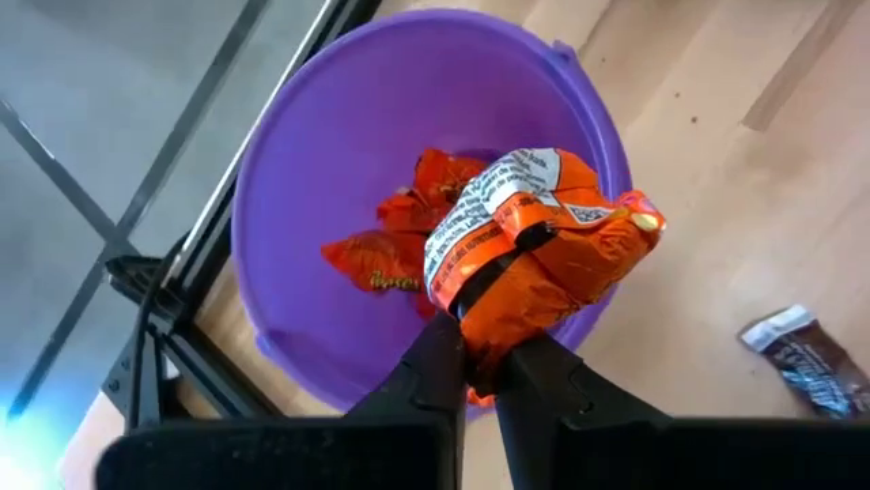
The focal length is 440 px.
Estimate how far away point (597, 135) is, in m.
0.137
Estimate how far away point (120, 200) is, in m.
1.622
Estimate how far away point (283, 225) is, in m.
0.196
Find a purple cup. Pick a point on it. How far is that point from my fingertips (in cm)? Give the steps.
Where the fingertips would meet: at (479, 326), depth ≈ 11.0 cm
Purple cup: at (292, 150), depth ≈ 18.9 cm
Ahead = object depth − fingertip depth = 18.9 − 11.0 = 7.9 cm
Right of the fingertips ≈ -7.3 cm
Down from the fingertips ≈ -6.2 cm
Distance = √(ahead² + right² + down²) = √(7.9² + (-7.3)² + (-6.2)²) = 12.4 cm
